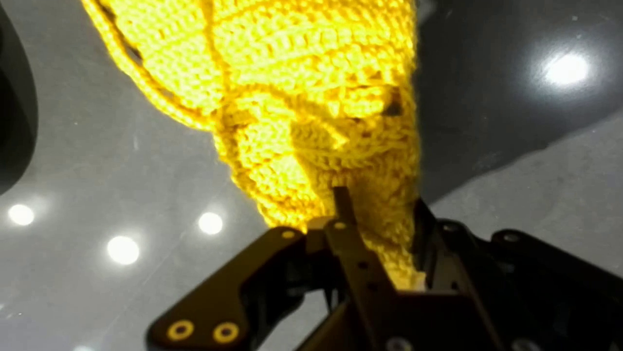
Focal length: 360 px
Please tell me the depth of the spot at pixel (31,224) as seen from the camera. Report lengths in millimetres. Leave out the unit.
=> 269
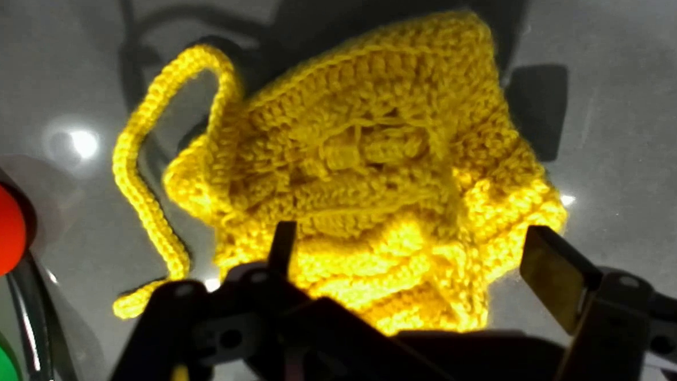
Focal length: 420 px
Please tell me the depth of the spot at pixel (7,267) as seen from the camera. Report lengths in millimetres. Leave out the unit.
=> 248
